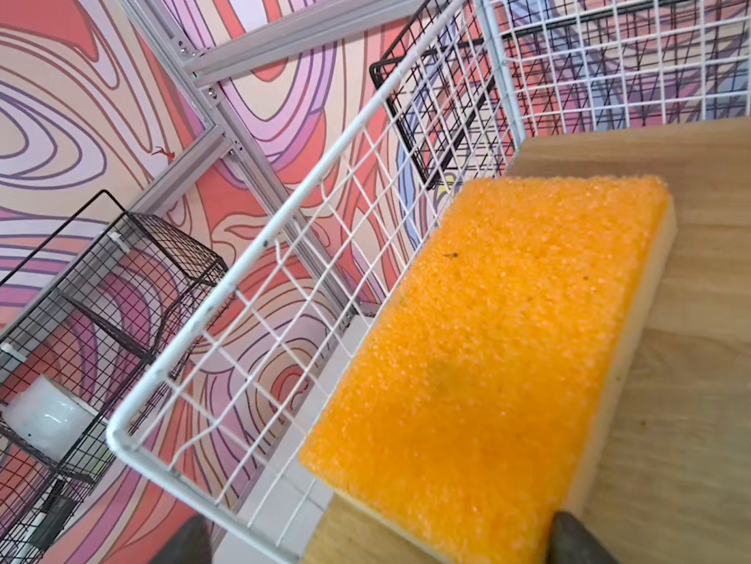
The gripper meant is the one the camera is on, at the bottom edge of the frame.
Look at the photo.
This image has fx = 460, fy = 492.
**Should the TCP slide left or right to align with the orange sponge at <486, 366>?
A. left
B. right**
B

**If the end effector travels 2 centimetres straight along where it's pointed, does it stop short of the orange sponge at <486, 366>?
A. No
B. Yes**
B

